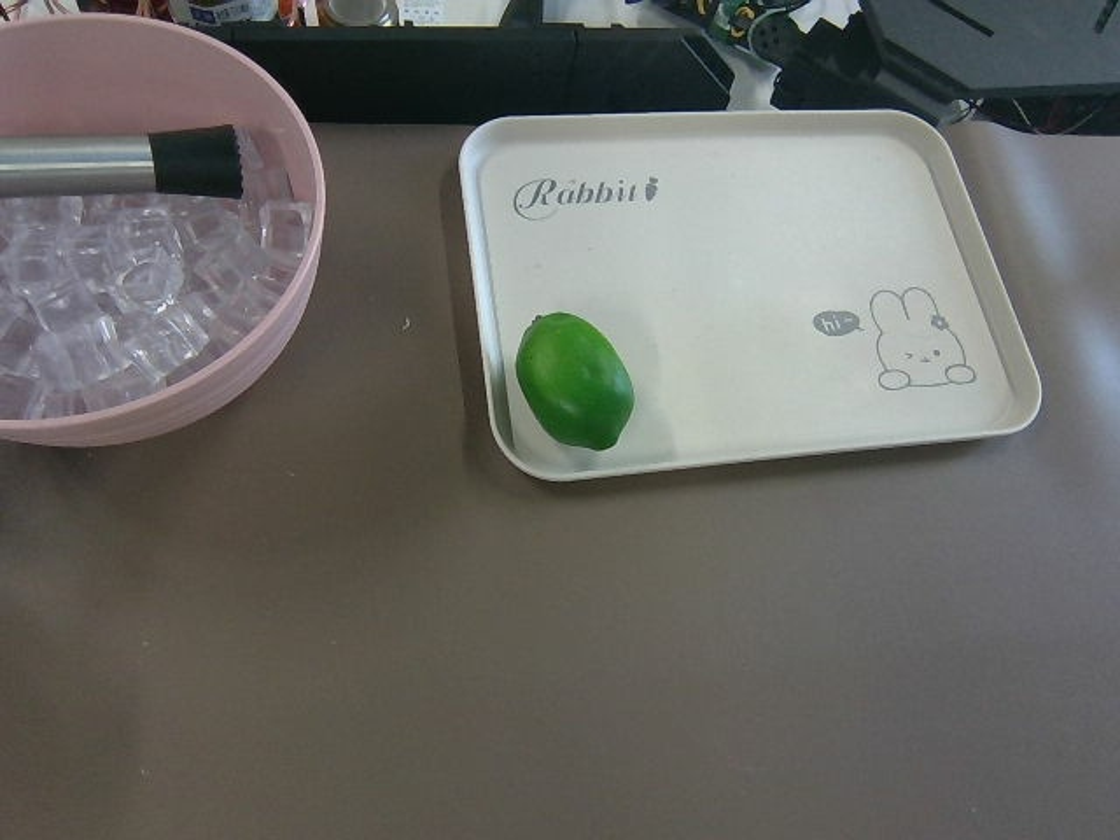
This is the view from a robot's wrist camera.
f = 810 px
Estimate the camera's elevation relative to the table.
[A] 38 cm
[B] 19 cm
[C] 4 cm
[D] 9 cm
[A]
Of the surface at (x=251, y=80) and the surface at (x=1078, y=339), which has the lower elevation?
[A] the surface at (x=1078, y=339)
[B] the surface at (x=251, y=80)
[A]
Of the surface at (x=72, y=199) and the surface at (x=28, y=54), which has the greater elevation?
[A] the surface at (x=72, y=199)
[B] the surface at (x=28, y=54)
[B]
